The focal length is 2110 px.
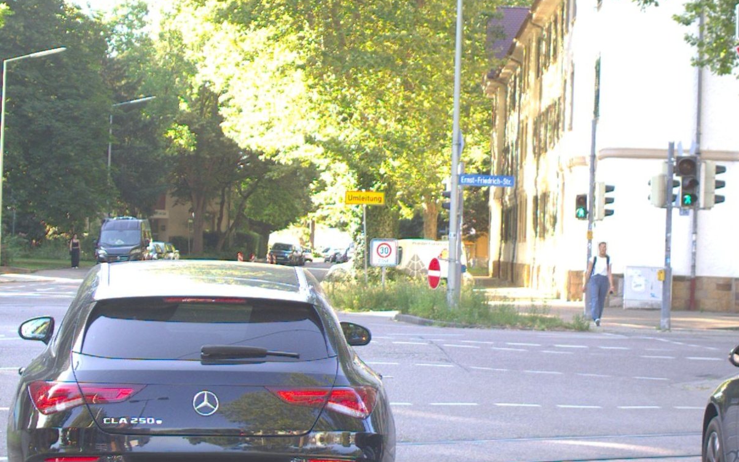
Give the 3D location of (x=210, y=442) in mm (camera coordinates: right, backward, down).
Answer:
(-661, -8755, 876)

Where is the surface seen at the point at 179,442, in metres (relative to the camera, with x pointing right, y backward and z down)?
(-0.78, -8.63, 0.86)

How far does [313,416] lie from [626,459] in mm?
7370

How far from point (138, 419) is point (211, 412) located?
31 centimetres

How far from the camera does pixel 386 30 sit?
55982 millimetres

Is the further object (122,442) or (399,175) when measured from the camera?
(399,175)

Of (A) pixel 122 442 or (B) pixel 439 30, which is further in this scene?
(B) pixel 439 30

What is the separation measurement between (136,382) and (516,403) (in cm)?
1150

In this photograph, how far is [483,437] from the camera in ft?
56.3

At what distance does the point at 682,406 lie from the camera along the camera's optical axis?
21.0m

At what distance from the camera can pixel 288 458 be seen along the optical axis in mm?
8799

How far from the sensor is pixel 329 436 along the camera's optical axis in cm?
877

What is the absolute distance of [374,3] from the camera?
184 feet

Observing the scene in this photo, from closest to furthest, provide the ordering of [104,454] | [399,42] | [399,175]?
1. [104,454]
2. [399,42]
3. [399,175]

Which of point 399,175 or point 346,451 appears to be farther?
point 399,175

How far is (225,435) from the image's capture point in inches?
346

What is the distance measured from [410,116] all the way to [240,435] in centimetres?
5002

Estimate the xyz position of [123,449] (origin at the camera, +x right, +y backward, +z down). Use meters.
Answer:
(-1.03, -8.77, 0.91)

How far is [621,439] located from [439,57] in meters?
41.6

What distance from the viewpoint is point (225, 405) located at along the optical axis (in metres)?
8.76

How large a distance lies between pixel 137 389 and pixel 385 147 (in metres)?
46.9

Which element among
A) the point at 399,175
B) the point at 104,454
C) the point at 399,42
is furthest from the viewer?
the point at 399,175

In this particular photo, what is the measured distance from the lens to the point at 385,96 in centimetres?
5888
